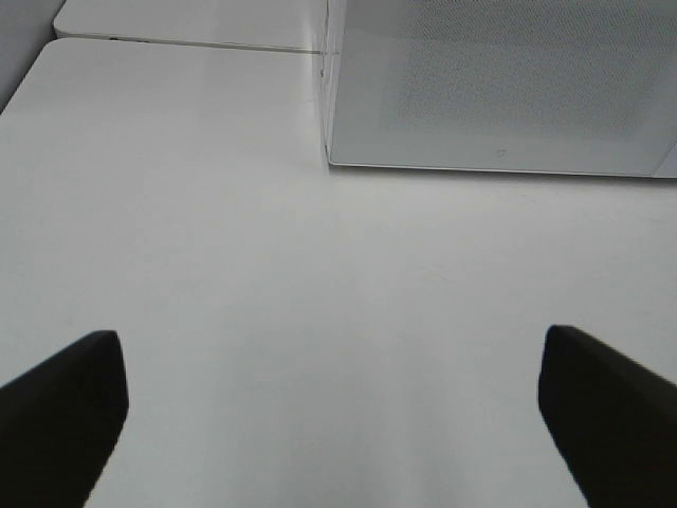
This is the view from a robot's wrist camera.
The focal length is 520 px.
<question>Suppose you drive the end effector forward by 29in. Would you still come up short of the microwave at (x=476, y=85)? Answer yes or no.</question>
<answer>No</answer>
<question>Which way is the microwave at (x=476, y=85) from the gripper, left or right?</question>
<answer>right</answer>
